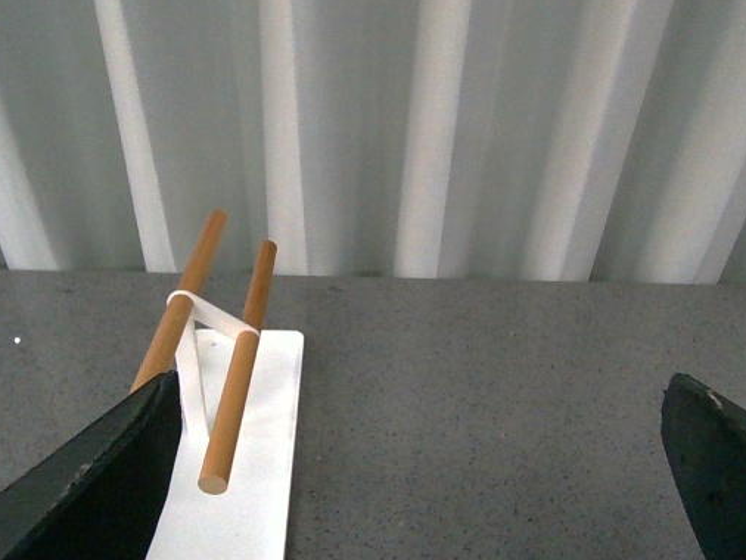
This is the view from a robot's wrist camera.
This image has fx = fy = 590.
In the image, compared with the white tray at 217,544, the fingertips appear higher.
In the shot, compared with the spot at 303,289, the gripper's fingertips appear lower.
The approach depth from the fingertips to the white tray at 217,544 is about 16.8 centimetres.
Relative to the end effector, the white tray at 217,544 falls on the left.
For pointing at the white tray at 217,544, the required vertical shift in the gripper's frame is down.
